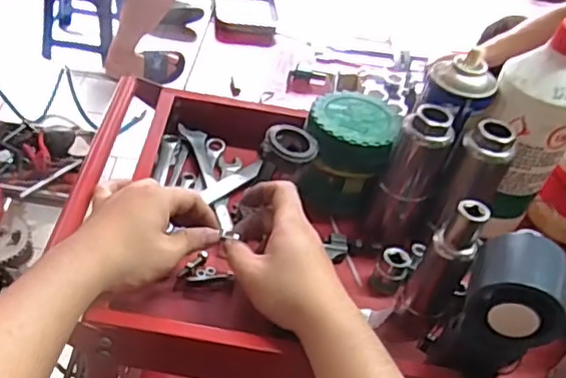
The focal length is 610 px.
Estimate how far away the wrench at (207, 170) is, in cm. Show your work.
Opposite edges: (183, 124), (229, 230)
Actual size across the view ≈ 13.1 cm
Size in pixels = √((229 - 183)² + (230 - 124)²) = 116 px
Depth = focal length × actual size / size in pixels = 610 × 13.1 / 116 = 68.9 cm
